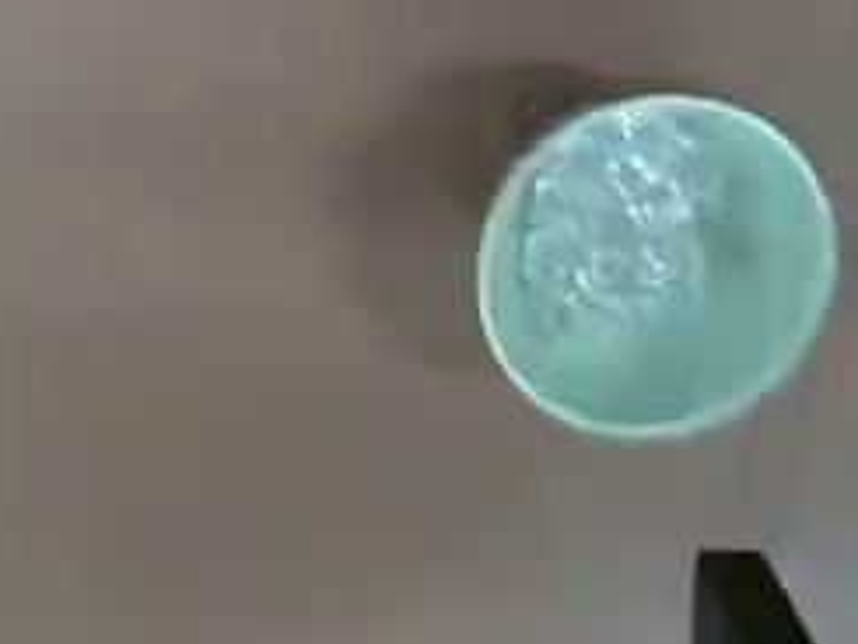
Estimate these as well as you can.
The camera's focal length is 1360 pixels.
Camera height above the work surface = 0.46 metres
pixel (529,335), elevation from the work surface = 0.03 metres
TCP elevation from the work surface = 0.32 metres
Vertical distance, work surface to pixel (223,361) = 0.00 metres
